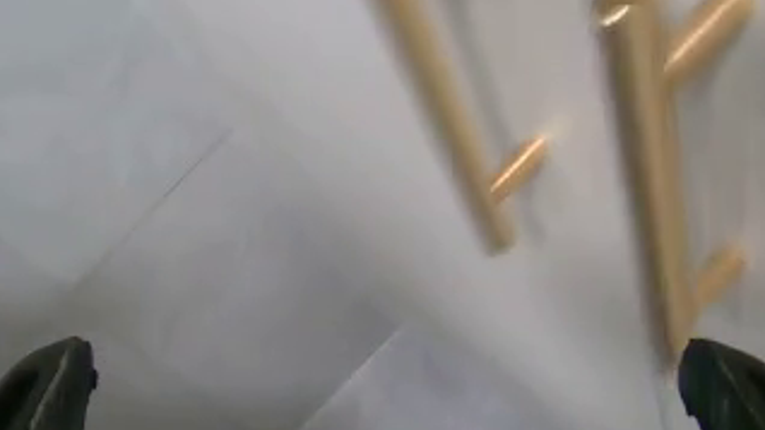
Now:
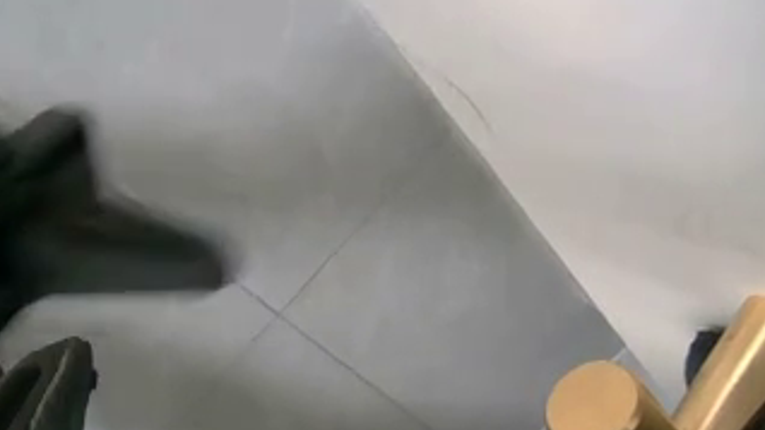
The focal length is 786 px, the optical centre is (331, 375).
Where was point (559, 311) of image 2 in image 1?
[338, 300]
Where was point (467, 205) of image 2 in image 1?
[254, 201]
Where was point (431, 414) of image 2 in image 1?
[219, 396]
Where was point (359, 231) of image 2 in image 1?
[149, 222]
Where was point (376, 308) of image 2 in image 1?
[166, 296]
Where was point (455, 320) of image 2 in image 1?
[242, 308]
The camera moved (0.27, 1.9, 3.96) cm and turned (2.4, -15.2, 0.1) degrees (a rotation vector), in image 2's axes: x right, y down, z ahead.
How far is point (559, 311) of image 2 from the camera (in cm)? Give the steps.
Same point in image 1: (338, 300)
Lens distortion: small
Corrected for the turn = (338, 300) rotated by (-2.4, 15.2, -0.1) degrees = (552, 331)
Parallax in y = 331 - 311 = 20 px
Pixels from centre = 331 - 375 = -44 px
Depth = (focal length · move down - pixels from centre · move ahead) / parallax = (786 · 1.9 - (-44) · 3.96) / 20 = (1493.4 - (-174.24)) / 20 = 1667.64 / 20 = 83.4 cm
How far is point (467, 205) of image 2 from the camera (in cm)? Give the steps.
Same point in image 1: (254, 201)
Lens distortion: small
Corrected for the turn = (254, 201) rotated by (-2.4, 15.2, -0.1) degrees = (464, 234)
Parallax in y = 234 - 205 = 29 px
Pixels from centre = 234 - 375 = -141 px
Depth = (focal length · move down - pixels from centre · move ahead) / parallax = (786 · 1.9 - (-141) · 3.96) / 29 = (1493.4 - (-558.36)) / 29 = 2051.76 / 29 = 70.8 cm
